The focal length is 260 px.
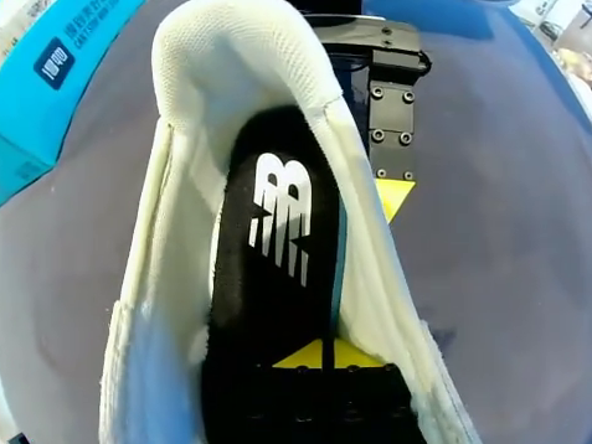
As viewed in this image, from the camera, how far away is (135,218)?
0.538 feet

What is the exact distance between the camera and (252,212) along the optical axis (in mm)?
111

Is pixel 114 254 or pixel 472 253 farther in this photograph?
pixel 114 254

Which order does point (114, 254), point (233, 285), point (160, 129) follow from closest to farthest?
point (160, 129), point (233, 285), point (114, 254)

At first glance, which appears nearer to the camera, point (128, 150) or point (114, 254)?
point (114, 254)

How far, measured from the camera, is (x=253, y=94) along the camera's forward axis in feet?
0.27

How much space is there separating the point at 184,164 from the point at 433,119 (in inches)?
6.54

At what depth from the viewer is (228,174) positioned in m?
0.11

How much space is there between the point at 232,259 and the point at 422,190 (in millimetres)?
117

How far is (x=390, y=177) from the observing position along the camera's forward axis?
0.319 feet

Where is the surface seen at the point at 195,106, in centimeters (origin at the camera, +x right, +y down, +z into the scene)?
(-3.2, -3.6, 7.2)

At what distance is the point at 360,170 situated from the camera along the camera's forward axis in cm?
6.4

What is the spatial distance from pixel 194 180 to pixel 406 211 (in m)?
0.12

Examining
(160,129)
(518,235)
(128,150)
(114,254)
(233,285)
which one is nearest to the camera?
(160,129)

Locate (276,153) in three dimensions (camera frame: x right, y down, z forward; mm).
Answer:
(-9, -31, 114)

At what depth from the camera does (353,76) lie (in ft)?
0.57

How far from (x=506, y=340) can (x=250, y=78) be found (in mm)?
198

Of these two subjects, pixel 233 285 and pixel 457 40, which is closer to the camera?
pixel 233 285

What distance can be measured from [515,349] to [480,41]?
0.30 m

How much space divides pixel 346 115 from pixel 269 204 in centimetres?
5.7

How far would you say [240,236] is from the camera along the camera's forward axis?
0.11 metres

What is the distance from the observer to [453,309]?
0.420ft

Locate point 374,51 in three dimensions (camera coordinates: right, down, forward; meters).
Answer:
(0.030, -0.073, 0.090)
